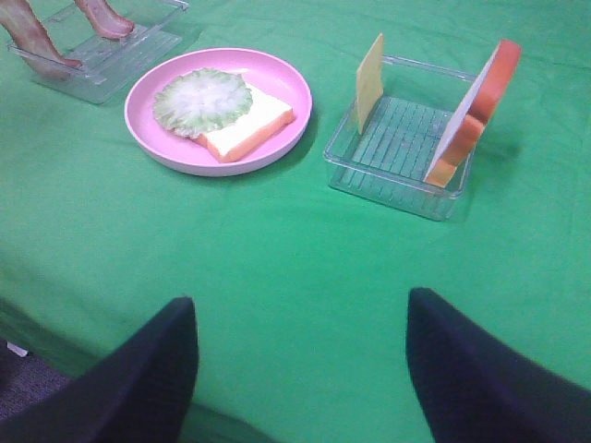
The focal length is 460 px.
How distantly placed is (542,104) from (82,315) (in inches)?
21.59

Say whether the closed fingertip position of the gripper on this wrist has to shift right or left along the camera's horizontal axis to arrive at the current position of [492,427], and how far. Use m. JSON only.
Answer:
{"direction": "right", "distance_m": 0.032}

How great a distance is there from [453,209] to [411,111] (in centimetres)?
16.1

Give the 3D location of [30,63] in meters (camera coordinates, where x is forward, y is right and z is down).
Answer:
(0.594, -0.337, -0.180)

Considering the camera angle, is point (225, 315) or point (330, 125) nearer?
point (225, 315)

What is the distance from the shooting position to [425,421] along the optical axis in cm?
33.0

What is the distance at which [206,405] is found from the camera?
0.35m

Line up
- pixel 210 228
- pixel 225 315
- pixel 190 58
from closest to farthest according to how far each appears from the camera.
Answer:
pixel 225 315
pixel 210 228
pixel 190 58

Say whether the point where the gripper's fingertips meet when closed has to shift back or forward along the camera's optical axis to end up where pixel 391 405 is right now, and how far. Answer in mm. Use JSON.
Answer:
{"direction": "forward", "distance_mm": 216}

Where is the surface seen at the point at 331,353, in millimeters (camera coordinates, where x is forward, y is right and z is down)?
(362, 27, 116)

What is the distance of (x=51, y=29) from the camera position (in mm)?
660

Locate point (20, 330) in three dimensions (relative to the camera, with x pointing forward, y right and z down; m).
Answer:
(0.459, -0.271, 0.124)

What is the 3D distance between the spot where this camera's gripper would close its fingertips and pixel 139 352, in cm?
4.4

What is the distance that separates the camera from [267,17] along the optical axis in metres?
0.69

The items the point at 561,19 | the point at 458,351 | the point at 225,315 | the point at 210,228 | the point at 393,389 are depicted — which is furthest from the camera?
the point at 561,19

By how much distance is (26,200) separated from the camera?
46.2 centimetres

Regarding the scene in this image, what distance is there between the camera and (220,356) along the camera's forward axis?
360mm

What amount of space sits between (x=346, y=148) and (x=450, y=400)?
42.4 centimetres

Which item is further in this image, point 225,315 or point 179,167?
point 179,167

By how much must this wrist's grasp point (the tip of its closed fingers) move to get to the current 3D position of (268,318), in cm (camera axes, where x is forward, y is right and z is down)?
(26.0, -2.3, 6.3)

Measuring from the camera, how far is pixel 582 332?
37.3 centimetres

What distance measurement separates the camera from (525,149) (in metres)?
0.51

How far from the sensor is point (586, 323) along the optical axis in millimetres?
379

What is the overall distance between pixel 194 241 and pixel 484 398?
373mm

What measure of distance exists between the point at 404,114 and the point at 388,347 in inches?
11.51

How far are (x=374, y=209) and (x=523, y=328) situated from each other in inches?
6.41

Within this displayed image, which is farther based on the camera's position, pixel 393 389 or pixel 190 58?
pixel 190 58
